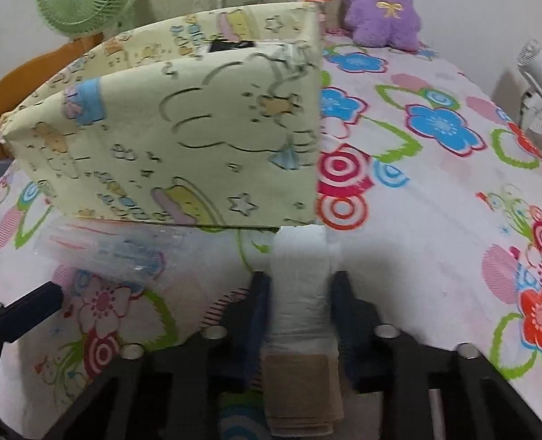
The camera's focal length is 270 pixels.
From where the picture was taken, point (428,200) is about 152 mm away.
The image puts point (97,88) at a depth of 83 mm.
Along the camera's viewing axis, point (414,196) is 155 mm out.
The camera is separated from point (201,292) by 133 mm.
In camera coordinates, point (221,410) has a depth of 96 mm.
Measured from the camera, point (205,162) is 112 mm away.
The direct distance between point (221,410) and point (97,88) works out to 141 mm.
